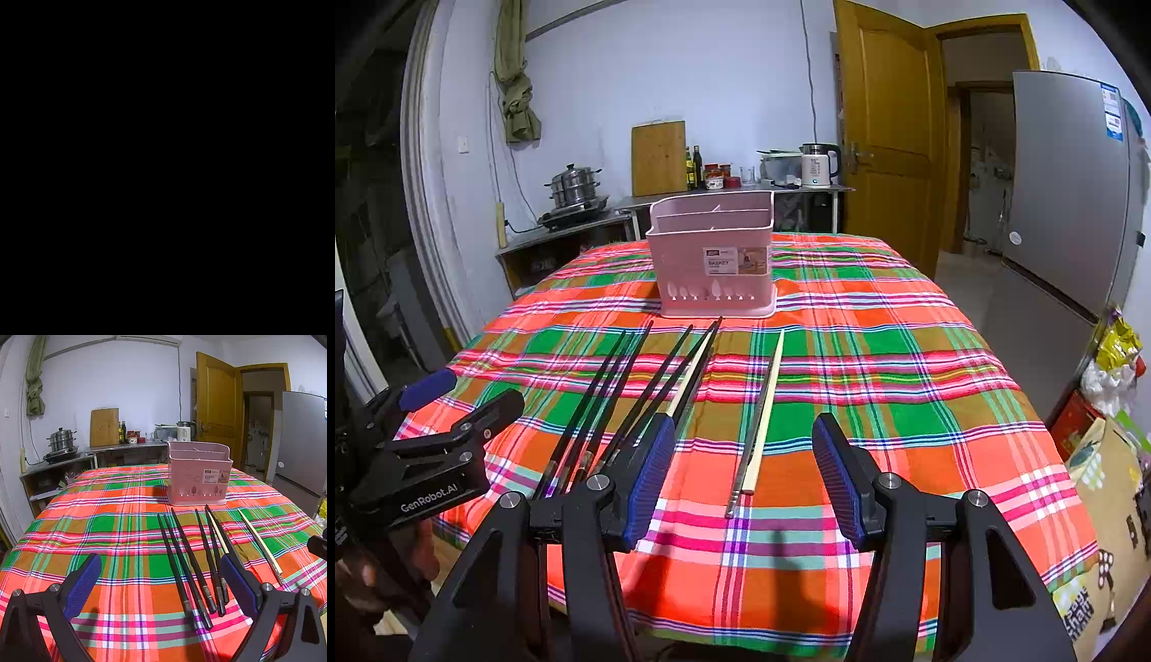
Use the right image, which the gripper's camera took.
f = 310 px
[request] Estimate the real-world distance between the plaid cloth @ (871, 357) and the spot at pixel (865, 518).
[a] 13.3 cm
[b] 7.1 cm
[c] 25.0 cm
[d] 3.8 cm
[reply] [c] 25.0 cm
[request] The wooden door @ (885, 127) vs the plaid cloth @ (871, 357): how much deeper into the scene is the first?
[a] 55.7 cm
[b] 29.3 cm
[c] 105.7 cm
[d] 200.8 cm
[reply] [c] 105.7 cm
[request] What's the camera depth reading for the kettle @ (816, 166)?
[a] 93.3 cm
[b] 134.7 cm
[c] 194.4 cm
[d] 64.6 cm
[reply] [b] 134.7 cm
